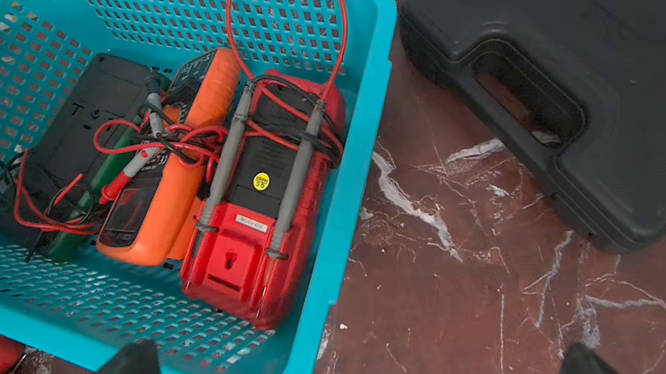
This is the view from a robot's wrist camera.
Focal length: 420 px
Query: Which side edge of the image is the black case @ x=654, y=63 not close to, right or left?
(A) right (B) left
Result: B
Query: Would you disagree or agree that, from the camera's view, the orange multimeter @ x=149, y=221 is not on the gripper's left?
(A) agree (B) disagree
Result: B
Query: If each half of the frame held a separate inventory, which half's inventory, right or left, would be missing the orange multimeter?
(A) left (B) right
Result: B
